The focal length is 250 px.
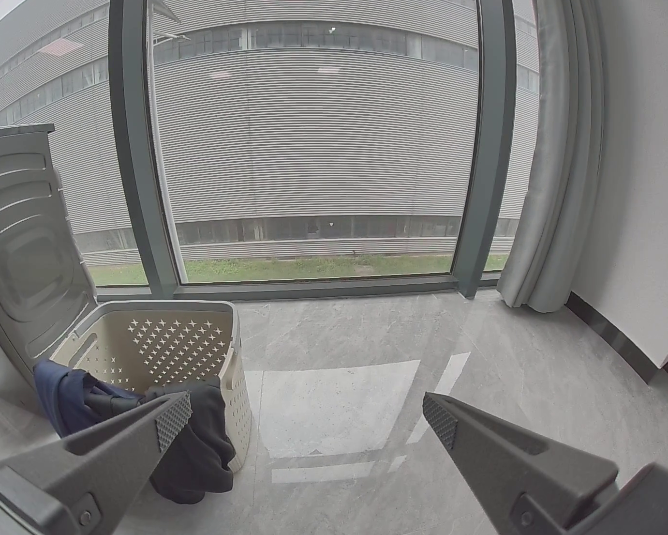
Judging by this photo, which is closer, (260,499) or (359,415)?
(260,499)

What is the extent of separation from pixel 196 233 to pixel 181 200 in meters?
0.161

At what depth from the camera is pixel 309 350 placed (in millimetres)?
876

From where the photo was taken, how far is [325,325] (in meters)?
1.010

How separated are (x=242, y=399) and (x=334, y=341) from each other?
47.7 centimetres

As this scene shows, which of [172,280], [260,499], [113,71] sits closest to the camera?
[260,499]

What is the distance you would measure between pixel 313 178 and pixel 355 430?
36.12 inches

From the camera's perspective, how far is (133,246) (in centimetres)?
97.4

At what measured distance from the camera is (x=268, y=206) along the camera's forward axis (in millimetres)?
1039

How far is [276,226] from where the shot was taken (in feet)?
3.556

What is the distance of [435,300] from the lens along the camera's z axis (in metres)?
1.204

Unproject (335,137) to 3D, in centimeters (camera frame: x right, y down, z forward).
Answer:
(1.6, -52.6, 95.6)

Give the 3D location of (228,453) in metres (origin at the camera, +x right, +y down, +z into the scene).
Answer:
(-0.156, 0.291, 0.313)

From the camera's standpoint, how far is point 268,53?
0.755 m

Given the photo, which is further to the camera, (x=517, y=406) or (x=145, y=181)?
(x=145, y=181)

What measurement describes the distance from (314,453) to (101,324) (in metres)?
0.616

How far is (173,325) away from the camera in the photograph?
514 millimetres
